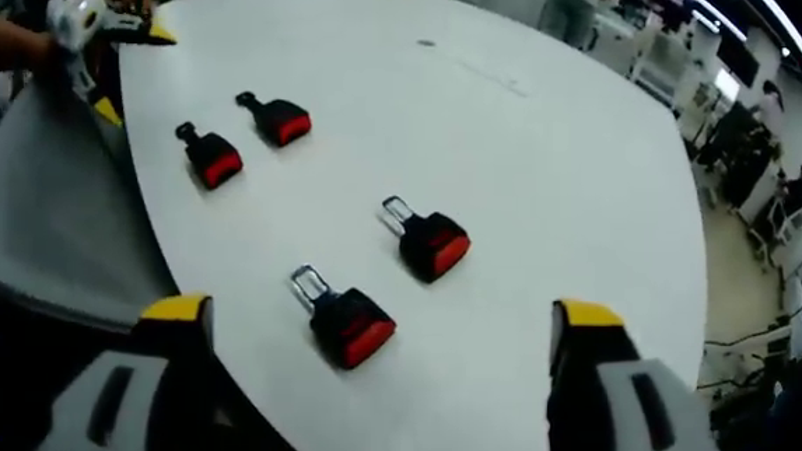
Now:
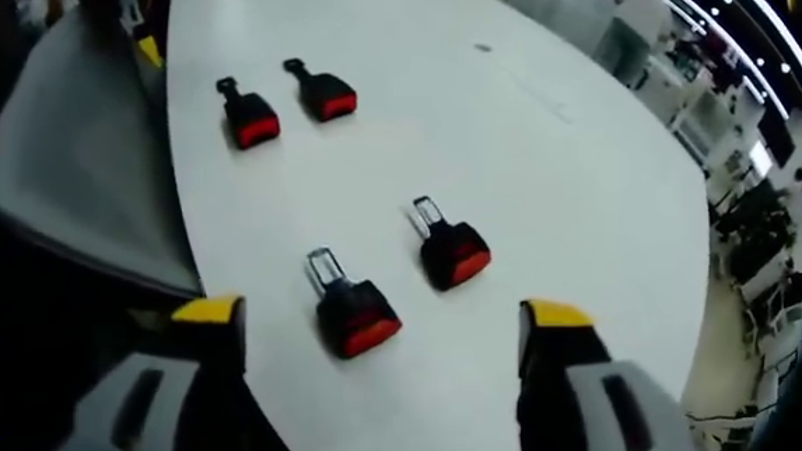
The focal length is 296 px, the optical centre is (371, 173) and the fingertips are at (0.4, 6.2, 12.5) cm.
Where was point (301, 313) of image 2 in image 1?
[297, 332]
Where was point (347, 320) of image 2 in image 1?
[341, 330]
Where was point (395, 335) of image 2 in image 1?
[392, 336]
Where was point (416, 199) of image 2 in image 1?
[385, 201]
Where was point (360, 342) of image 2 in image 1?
[359, 350]
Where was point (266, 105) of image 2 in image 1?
[225, 142]
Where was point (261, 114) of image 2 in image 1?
[222, 151]
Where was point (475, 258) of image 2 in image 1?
[454, 244]
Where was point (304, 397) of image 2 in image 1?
[317, 413]
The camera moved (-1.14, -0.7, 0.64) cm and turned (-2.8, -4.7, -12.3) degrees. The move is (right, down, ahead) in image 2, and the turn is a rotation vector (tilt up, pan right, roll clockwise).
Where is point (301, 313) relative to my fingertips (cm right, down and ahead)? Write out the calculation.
Same point in image 1: (297, 332)
Lens distortion: too large to triangulate
Estimated depth ≈ 20.4 cm
Right of the camera ≈ -5.3 cm
Down from the camera ≈ 10.6 cm
From the fingertips = (right, down, depth) - fingertips = (-5.3, 10.6, 20.4) - (0.4, 6.2, 12.5) = (-5.7, 4.4, 7.9) cm
Between the fingers? no
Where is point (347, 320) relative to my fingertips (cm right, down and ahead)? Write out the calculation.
Same point in image 1: (341, 330)
Lens distortion: too large to triangulate
Estimated depth ≈ 18.0 cm
Right of the camera ≈ -1.6 cm
Down from the camera ≈ 9.8 cm
From the fingertips = (right, down, depth) - fingertips = (-1.6, 9.8, 18.0) - (0.4, 6.2, 12.5) = (-2.0, 3.6, 5.5) cm
Between the fingers? no
